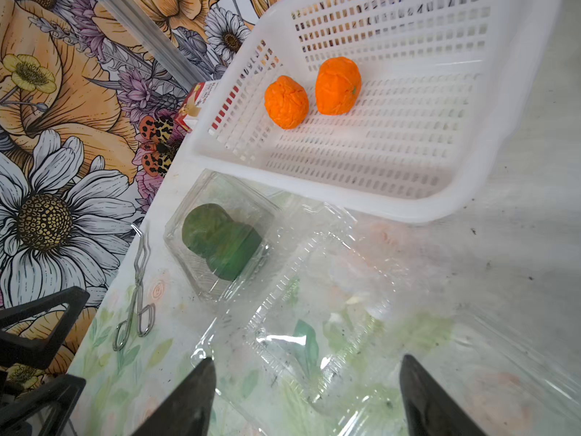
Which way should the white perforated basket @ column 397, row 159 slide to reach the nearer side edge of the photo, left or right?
right

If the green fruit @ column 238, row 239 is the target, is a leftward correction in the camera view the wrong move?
no

